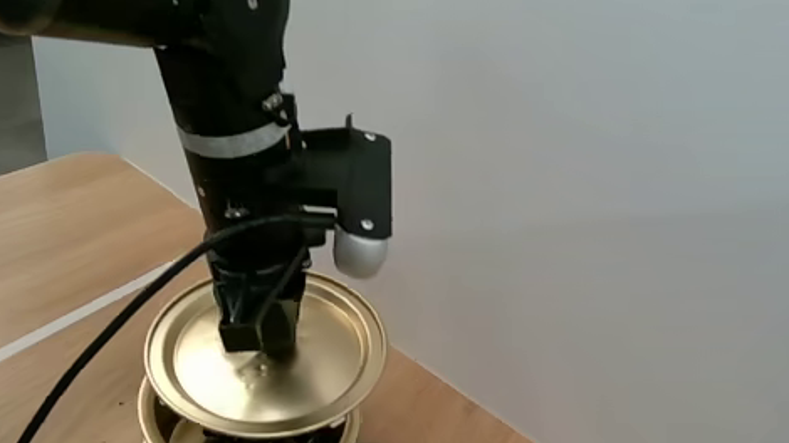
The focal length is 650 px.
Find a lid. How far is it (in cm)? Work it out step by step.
Pixel: (234, 393)
Edges: (147, 365), (385, 349)
Apparent span = sqrt((385 - 147)^2 + (365 - 349)^2) = 239 px
Physical span ≈ 16.9 cm
Distance = focal length * physical span / apparent span = 650 * 16.9 / 239 = 46.0 cm
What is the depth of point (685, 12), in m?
0.412
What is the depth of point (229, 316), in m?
0.361
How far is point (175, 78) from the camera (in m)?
0.310
